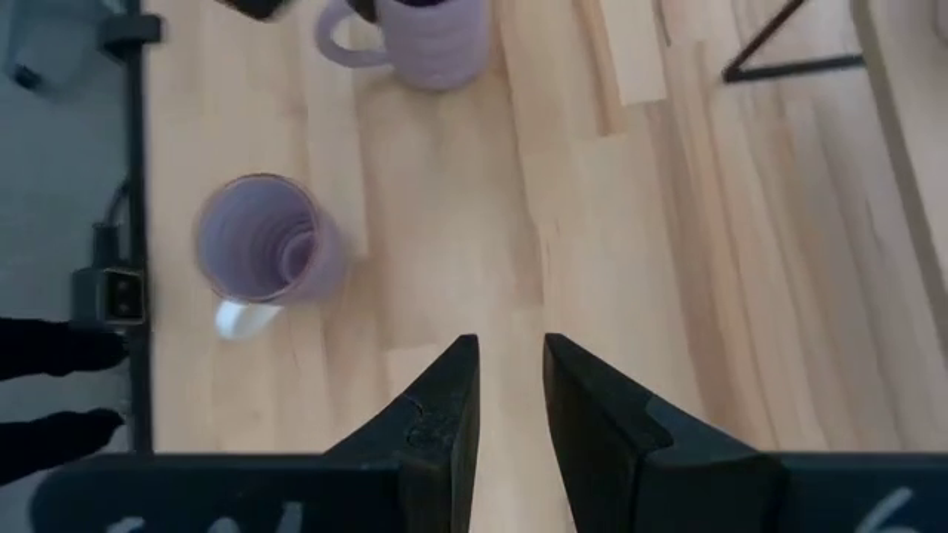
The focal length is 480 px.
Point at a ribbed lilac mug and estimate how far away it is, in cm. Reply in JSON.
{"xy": [436, 30], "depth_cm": 34.1}
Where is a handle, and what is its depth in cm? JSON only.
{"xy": [242, 320], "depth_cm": 32.9}
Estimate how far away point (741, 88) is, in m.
0.416
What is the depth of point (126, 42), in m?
0.446
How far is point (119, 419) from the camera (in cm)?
114.5
